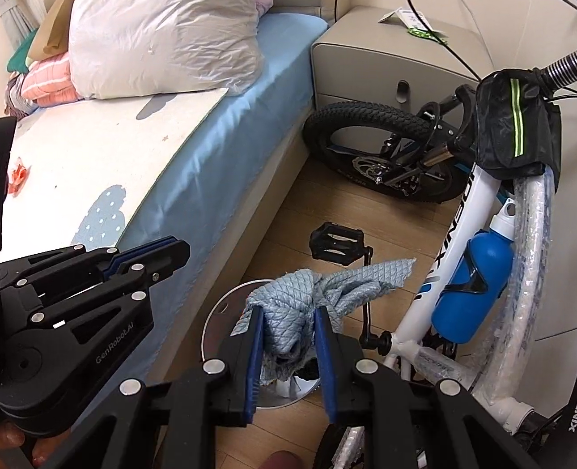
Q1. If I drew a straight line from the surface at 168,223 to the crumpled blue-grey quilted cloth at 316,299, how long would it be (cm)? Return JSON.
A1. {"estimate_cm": 28.5}

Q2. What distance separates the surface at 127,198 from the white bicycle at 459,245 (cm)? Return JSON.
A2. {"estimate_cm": 45.0}

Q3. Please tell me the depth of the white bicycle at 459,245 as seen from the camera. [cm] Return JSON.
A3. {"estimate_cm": 32.2}

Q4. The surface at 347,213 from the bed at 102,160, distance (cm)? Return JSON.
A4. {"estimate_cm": 67.3}

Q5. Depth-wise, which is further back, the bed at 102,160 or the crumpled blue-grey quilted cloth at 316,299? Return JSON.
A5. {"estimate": "bed"}

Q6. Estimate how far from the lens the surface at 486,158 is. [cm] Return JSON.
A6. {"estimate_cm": 26.4}

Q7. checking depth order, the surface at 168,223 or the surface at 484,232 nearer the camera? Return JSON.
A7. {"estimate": "surface at 484,232"}

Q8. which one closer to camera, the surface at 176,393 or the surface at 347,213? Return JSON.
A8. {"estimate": "surface at 176,393"}

